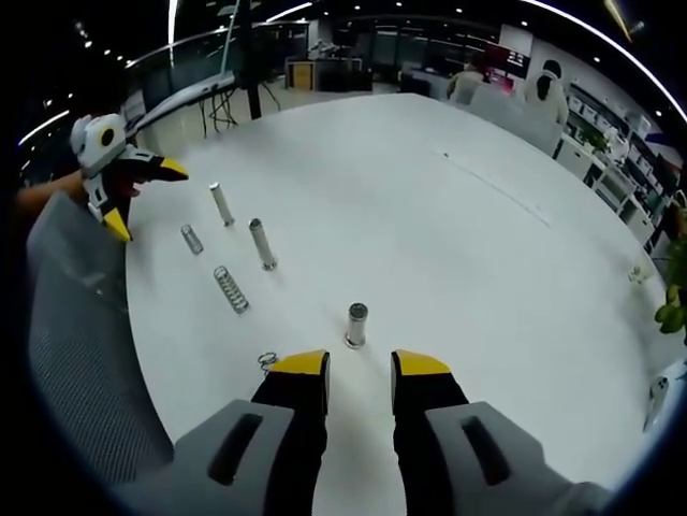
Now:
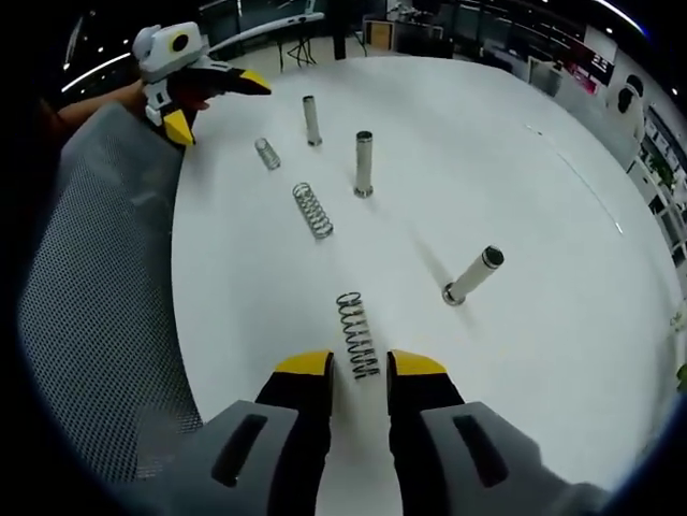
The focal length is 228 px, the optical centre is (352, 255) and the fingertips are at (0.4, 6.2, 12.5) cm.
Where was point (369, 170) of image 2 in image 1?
[268, 249]
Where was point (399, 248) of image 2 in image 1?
[303, 310]
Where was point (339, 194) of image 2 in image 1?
[251, 270]
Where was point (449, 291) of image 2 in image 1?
[348, 338]
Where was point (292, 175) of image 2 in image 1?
[213, 257]
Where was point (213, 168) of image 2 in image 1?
[151, 254]
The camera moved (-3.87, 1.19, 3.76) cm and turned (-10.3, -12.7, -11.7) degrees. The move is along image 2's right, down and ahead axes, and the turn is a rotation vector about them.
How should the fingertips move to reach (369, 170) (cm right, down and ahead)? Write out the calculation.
In image 1: (268, 249)
Lens distortion: too large to triangulate
Depth by eye ≈ 16.7 cm
Right of the camera ≈ 1.3 cm
Down from the camera ≈ -6.6 cm
From the fingertips = (right, down, depth) − fingertips = (1.3, -6.6, 16.7) − (0.4, 6.2, 12.5) = (0.9, -12.8, 4.2) cm
If I closed now, would that point be between the fingertips? no
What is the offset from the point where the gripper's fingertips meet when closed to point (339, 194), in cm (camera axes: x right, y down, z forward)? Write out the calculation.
In image 1: (251, 270)
Lens distortion: too large to triangulate
Depth by eye ≈ 18.9 cm
Right of the camera = (x − centre x) × depth / focal length = (339 − 352) × 18.9 / 228 = -1.1 cm
Down from the camera = (y − centre y) × depth / focal length = (194 − 255) × 18.9 / 228 = -5.1 cm
From the fingertips = (right, down, depth) − fingertips = (-1.1, -5.1, 18.9) − (0.4, 6.2, 12.5) = (-1.5, -11.3, 6.4) cm
If I closed now, would that point be between the fingertips? no
